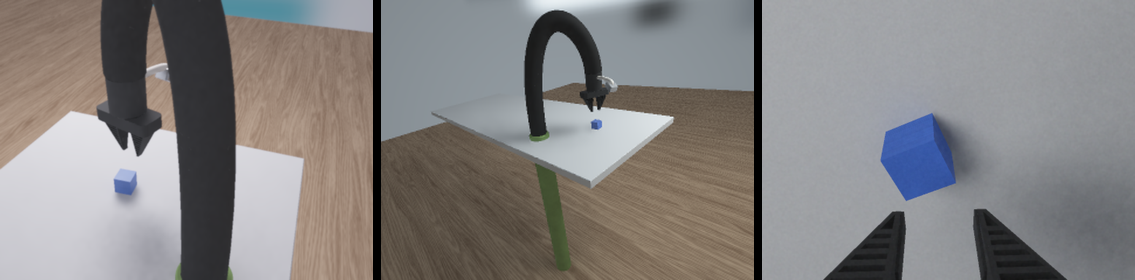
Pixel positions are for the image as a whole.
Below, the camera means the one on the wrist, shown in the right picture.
**Estimate how far from the lens pixel column 1095, row 116 is.**
approx. 0.229 m

**From where the camera sits, does pixel column 860, row 162 lie nearer than the block near column 918, row 158? Return a boolean.**
false

**Need to know the nearer one: pixel column 795, row 231 or pixel column 1055, row 77.**
pixel column 1055, row 77

**What is the depth value of pixel column 1015, row 105?**
approx. 0.220 m

**Estimate the camera's range to pixel column 934, row 65.**
approx. 0.201 m

**Estimate the camera's range to pixel column 1044, row 19.**
approx. 0.192 m

